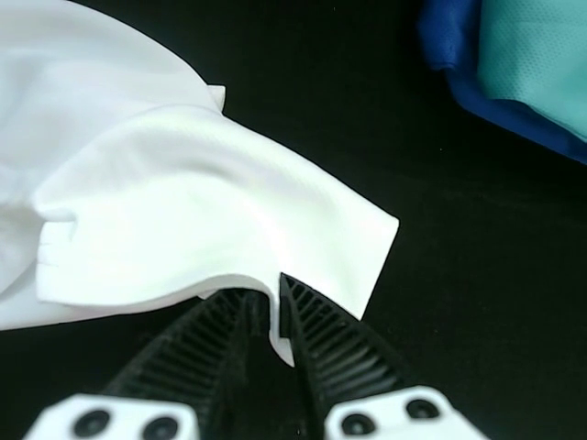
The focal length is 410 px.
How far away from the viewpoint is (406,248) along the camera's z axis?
0.684 feet

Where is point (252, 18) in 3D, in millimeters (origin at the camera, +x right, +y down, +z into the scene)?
(-25, -96, 198)

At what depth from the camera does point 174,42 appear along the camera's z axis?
0.194 metres

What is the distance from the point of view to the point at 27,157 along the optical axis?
0.466 feet

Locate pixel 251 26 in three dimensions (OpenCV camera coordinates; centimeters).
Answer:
(-2.5, -9.3, 19.8)

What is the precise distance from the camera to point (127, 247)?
0.433ft

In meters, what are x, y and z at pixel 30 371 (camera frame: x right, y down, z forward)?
(-0.125, 0.069, 0.188)

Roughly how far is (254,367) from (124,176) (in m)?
0.112

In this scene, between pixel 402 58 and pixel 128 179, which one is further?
pixel 402 58

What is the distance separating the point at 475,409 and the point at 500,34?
0.584 feet

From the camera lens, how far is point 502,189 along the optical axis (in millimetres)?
214

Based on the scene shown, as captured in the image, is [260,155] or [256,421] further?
[256,421]

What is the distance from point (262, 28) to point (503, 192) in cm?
14.6

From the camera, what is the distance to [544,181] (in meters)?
0.217

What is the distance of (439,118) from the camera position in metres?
0.210

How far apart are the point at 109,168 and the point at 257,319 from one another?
0.221 ft

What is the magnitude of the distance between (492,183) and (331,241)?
107 mm

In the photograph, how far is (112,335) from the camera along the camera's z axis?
188 mm

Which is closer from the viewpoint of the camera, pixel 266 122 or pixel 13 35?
pixel 13 35

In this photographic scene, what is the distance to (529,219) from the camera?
0.709 ft

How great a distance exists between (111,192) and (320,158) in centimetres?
10.1
